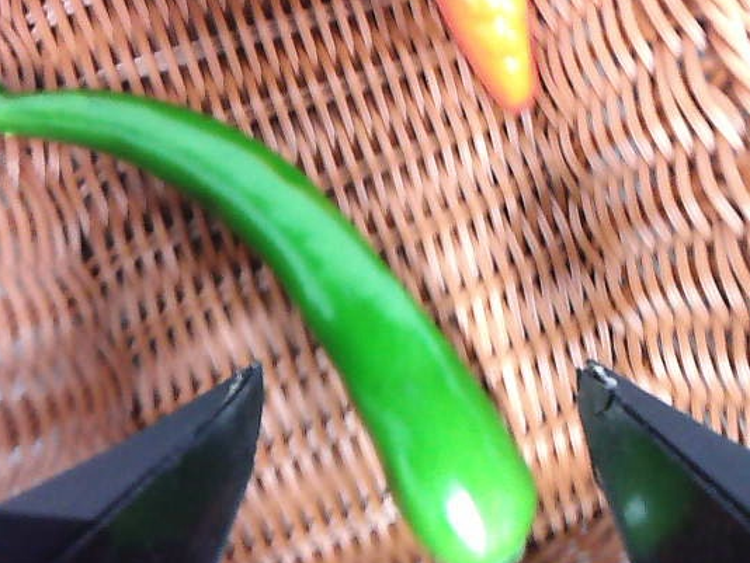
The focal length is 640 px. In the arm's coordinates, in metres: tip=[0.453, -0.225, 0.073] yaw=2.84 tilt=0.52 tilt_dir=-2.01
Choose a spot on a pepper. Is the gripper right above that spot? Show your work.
Pepper: at (343, 288)
Spot straight below the gripper: (419, 381)
Error right in the image ~ -0.018 m
Error up in the image ~ 0.021 m
Image right, in the arm's axes = (cos(yaw), sin(yaw)) = (cos(2.84), sin(2.84)) = (-0.955, 0.297)
Image up, in the arm's axes = (-sin(yaw), cos(yaw)) = (-0.297, -0.955)
Move = error right * image right + error up * image up = -0.018 * (-0.955, 0.297) + 0.021 * (-0.297, -0.955) = (0.011, -0.025) m
Goal = tip + move = (0.453, -0.225) + (0.011, -0.025) = (0.464, -0.250) m
Distance to move = sqrt(0.011**2 + (-0.025)**2) = 0.027 m
Lined up (within 0.02 m)? 0.027 >= 0.02, so no
